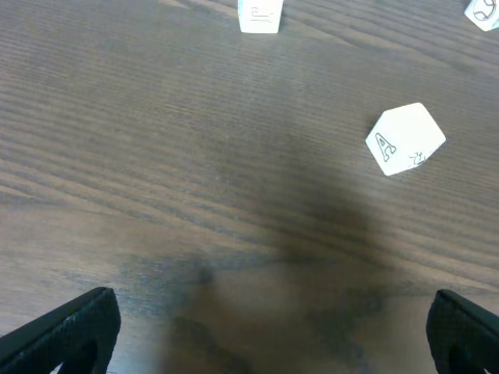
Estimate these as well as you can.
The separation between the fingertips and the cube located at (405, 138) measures 14.2 centimetres.
